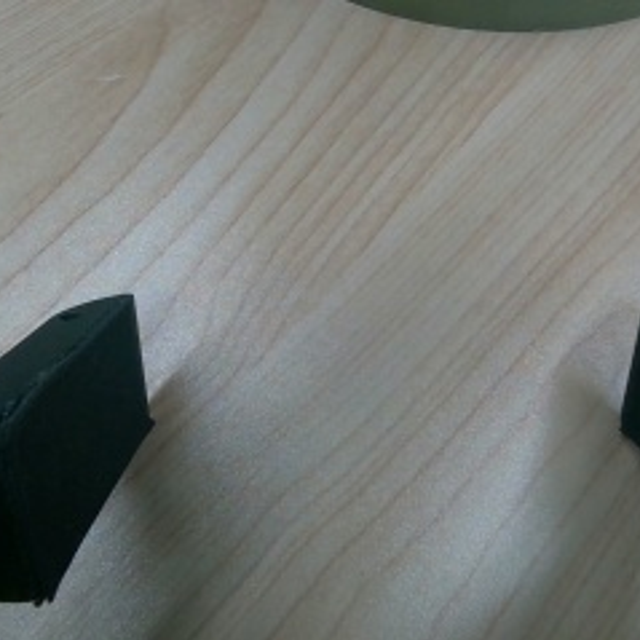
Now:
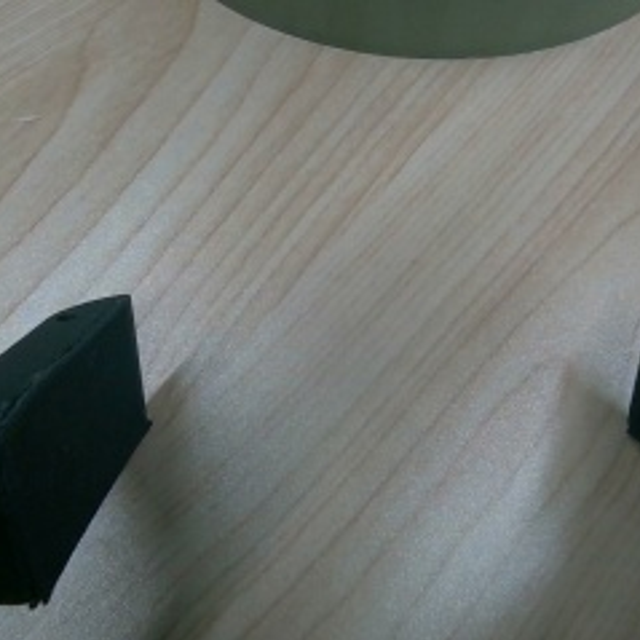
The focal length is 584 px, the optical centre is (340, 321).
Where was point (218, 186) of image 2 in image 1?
[299, 143]
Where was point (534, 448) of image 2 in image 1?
[610, 389]
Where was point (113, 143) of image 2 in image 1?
[197, 101]
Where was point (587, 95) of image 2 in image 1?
out of view
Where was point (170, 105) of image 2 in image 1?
[249, 68]
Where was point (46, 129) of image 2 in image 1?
[132, 88]
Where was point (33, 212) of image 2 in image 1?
[123, 164]
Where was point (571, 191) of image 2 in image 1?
[637, 156]
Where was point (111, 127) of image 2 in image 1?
[194, 87]
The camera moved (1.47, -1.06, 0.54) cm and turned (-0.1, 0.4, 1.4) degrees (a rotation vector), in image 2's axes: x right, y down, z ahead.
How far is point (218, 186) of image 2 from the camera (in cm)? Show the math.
Same point in image 1: (299, 143)
Lens distortion: small
Without the rotation = (299, 143) rotated by (0.1, -0.4, -1.4) degrees = (291, 143)
Shift in x = 291 - 218 = 73 px
Pixels from centre = 291 - 340 = -49 px
Depth = (focal length × move right - pixels from centre × move ahead) / shift = (584 × 1.47 - (-49) × 0.54) / 73 = (858.48 - (-26.46)) / 73 = 884.94 / 73 = 12.1 cm
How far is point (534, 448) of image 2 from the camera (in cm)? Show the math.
Same point in image 1: (610, 389)
Lens distortion: small
Without the rotation = (610, 389) rotated by (0.1, -0.4, -1.4) degrees = (607, 381)
Shift in x = 607 - 534 = 73 px
Pixels from centre = 607 - 340 = 267 px
Depth = (focal length × move right - pixels from centre × move ahead) / shift = (584 × 1.47 - 267 × 0.54) / 73 = (858.48 - 144.18) / 73 = 714.3 / 73 = 9.8 cm
